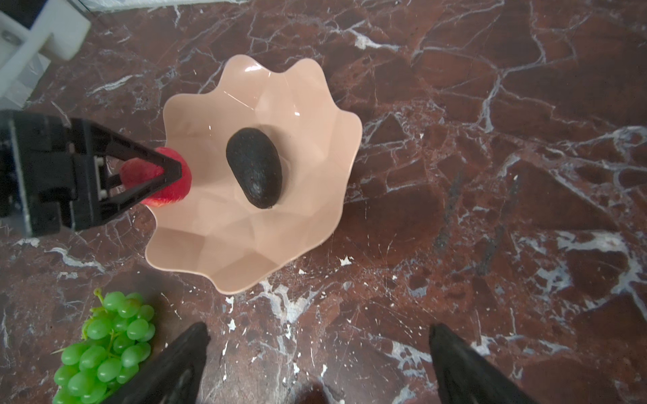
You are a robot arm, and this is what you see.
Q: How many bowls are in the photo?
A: There is one bowl.
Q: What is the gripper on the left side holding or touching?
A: A red, rounded object
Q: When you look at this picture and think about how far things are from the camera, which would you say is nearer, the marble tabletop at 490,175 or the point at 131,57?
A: the marble tabletop at 490,175
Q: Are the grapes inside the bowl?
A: No, they're outside it.
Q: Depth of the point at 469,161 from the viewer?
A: 0.253m
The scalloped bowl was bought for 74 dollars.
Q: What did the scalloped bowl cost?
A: The scalloped bowl cost 74 dollars.
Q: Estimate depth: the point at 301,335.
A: 0.237m
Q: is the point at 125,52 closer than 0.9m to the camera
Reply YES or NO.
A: YES
